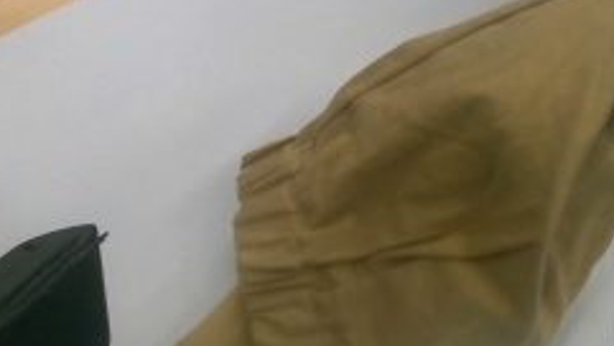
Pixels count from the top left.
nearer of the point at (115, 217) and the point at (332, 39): The point at (115, 217)
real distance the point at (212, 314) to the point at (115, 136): 0.137m
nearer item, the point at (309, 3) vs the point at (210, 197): The point at (210, 197)
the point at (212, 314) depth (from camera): 0.264m
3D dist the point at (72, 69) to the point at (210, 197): 0.145m
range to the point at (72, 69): 0.373m
